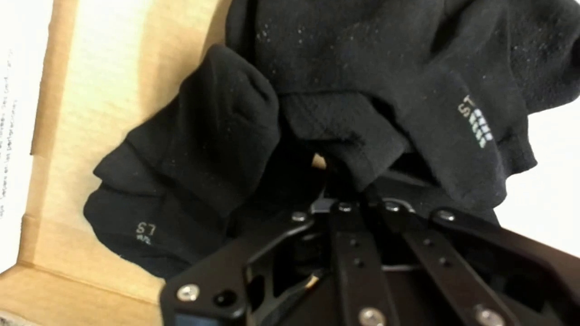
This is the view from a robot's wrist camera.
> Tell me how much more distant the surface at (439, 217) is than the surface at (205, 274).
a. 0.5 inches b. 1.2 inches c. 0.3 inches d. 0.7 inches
b. 1.2 inches
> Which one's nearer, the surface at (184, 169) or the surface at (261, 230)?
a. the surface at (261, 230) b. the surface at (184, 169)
a. the surface at (261, 230)
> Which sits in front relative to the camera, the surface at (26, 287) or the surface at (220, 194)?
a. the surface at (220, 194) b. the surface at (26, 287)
a. the surface at (220, 194)
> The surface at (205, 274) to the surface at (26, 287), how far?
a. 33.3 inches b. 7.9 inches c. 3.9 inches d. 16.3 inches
b. 7.9 inches
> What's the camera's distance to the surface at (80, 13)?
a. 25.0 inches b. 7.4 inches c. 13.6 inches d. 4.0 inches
b. 7.4 inches
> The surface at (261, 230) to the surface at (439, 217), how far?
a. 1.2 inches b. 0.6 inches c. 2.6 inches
c. 2.6 inches
